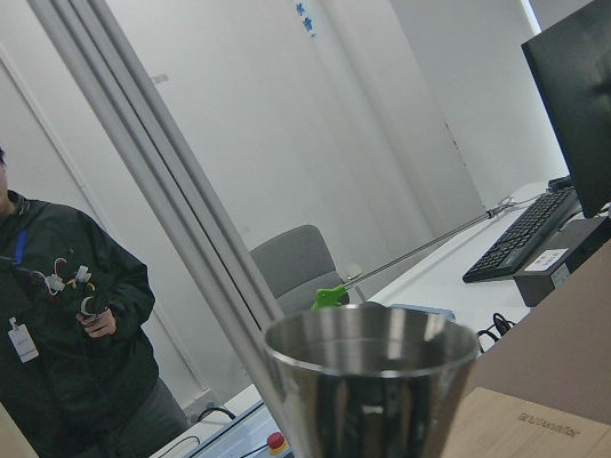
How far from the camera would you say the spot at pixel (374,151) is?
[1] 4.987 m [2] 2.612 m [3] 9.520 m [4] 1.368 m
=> [2] 2.612 m
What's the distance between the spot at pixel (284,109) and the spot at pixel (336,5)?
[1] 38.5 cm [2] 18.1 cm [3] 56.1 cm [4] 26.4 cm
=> [3] 56.1 cm
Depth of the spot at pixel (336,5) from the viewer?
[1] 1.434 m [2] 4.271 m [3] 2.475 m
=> [3] 2.475 m
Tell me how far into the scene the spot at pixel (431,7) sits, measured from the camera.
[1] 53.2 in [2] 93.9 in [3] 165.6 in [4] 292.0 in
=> [2] 93.9 in
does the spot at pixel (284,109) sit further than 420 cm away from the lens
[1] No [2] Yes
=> [1] No
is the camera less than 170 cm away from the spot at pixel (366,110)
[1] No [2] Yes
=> [1] No
